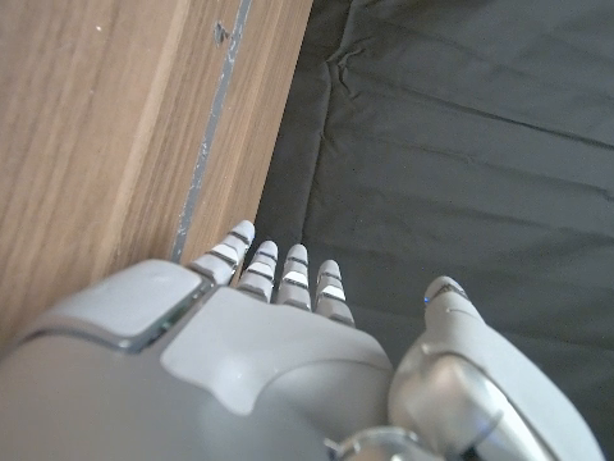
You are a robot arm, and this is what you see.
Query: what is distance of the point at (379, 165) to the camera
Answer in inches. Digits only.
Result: 20.0
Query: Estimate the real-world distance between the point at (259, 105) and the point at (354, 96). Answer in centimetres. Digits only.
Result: 22.7
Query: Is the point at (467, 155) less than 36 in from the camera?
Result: yes
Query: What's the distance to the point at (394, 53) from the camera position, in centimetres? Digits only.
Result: 52.2
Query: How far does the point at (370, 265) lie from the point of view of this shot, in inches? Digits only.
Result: 19.6
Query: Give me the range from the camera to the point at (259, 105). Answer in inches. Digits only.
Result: 14.2
